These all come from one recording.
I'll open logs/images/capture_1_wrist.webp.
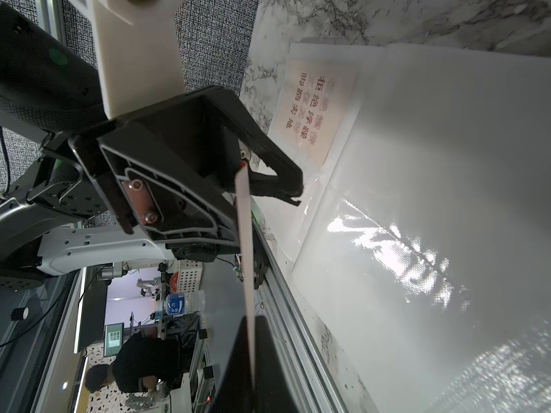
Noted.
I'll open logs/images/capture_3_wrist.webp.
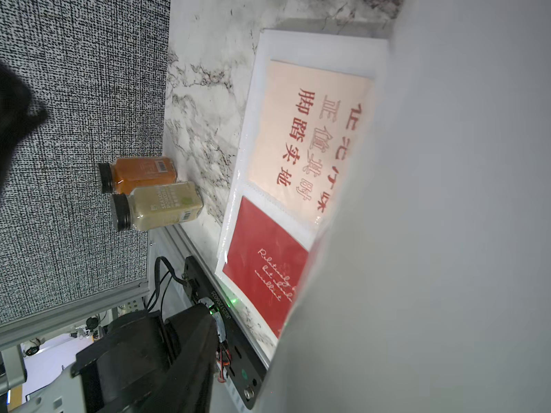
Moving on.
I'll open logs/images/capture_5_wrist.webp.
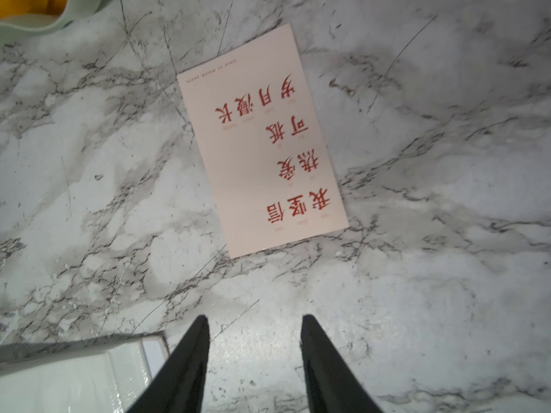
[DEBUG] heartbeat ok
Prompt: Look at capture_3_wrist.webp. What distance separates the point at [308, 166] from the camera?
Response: ~17.3 cm.

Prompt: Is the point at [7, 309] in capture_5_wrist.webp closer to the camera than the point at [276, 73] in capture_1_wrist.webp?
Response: Yep.

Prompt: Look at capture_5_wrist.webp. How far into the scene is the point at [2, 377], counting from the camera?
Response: ~21.7 cm.

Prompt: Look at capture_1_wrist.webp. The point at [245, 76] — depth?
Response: ~55.1 cm.

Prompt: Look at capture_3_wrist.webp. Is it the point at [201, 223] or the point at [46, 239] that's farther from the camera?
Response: The point at [46, 239].

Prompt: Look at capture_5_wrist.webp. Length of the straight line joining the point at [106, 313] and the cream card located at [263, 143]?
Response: ~20.9 cm.

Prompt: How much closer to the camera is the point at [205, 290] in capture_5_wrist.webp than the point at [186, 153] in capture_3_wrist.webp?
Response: 14.9 cm.

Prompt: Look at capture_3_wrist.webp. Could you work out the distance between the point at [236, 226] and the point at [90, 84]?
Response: ~34.5 cm.

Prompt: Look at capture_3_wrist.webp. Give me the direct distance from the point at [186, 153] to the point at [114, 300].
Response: ~45.8 cm.

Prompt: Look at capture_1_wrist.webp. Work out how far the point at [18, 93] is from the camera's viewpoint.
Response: ~12.1 cm.

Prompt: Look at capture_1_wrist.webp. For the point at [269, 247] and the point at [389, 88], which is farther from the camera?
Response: The point at [269, 247].

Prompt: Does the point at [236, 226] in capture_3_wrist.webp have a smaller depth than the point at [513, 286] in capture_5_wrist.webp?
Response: Nope.

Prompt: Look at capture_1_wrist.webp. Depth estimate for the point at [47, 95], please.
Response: ~13.0 cm.

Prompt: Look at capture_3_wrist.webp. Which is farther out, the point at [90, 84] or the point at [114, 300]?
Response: The point at [114, 300].

